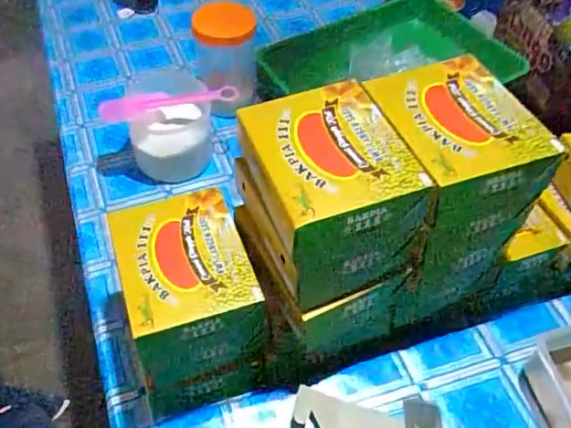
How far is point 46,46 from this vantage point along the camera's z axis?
3.473 feet

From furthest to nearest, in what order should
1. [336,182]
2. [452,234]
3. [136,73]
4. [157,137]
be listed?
[136,73] → [157,137] → [452,234] → [336,182]

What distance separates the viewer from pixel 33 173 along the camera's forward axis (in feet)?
6.14

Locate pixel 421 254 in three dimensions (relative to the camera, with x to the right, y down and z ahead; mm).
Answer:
(129, 38, 530)

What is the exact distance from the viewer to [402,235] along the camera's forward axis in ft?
1.64

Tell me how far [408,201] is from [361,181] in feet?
0.14

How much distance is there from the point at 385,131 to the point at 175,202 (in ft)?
0.76

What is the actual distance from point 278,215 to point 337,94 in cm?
13.8

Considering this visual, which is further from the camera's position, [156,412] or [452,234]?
[156,412]

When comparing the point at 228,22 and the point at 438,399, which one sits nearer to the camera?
the point at 438,399

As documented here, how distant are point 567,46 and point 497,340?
0.91 meters

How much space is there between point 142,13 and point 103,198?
0.48m

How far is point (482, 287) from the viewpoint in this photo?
0.64 metres

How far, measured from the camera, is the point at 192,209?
58.1cm

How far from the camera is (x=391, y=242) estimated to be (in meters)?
0.50

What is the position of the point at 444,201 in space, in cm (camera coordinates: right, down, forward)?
(13.8, -1.1, 49.0)

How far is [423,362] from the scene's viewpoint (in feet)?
2.03

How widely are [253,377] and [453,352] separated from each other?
0.741ft

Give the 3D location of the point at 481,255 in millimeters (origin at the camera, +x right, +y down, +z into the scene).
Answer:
(201, 44, 579)

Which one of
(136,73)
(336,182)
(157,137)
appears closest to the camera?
(336,182)

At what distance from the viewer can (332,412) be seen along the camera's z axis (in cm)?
57.5

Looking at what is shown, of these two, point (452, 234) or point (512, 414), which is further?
point (512, 414)

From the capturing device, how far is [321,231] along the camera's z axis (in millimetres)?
455
